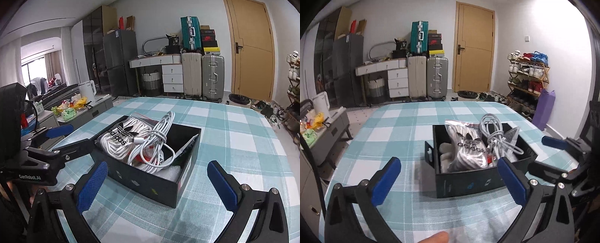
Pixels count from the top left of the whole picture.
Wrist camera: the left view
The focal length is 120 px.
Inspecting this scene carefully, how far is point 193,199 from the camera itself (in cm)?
14.9

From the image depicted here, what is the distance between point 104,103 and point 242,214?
1.189 meters

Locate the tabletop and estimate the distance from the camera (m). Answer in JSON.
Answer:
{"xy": [241, 133], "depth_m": 0.269}

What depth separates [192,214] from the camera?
127 mm

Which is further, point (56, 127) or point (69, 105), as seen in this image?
point (69, 105)

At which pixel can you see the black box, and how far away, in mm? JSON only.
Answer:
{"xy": [151, 180], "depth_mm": 128}

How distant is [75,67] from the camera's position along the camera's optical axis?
108.66 inches

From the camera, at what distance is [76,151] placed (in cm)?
11.3

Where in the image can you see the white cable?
(157,137)

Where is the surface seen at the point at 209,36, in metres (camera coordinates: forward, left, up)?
(1.358, -0.876, 1.326)

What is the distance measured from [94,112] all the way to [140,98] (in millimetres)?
570

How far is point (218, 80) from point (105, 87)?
2439mm

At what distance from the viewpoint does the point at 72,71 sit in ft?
9.173

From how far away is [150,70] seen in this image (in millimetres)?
2359

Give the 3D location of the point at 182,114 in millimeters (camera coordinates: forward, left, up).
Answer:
(417, -115, 26)

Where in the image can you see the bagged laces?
(120, 137)

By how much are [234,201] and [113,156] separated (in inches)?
6.44

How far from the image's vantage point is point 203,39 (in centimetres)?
141.7

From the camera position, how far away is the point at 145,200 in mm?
159

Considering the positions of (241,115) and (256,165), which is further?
(241,115)

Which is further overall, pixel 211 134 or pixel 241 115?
pixel 241 115
